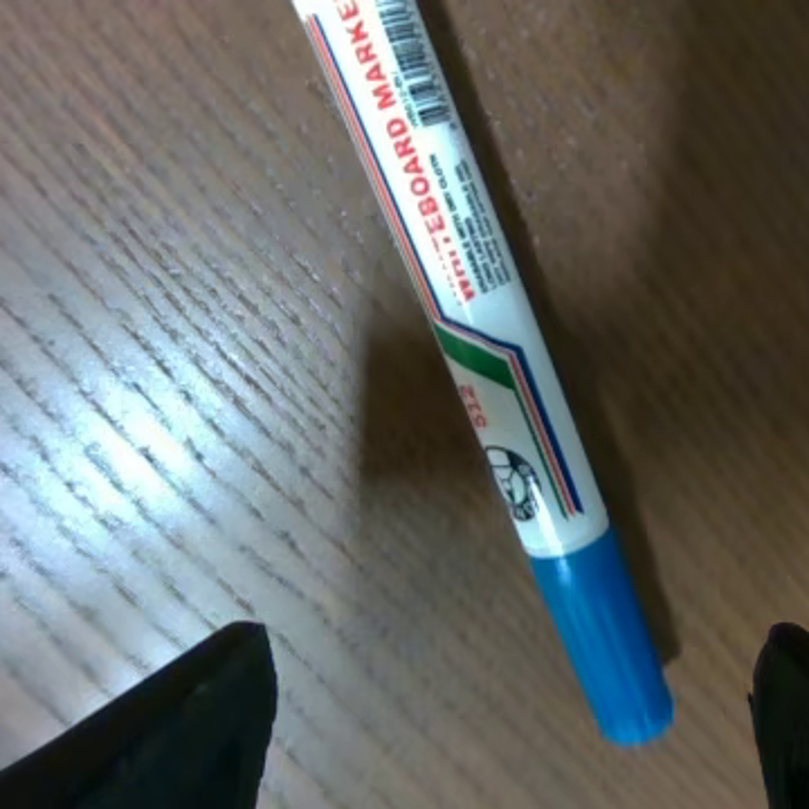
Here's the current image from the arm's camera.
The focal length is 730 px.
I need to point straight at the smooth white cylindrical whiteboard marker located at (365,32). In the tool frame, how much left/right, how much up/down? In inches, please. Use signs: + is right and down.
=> [-0.7, -2.9]
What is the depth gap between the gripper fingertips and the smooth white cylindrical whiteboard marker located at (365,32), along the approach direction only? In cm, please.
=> 3.7
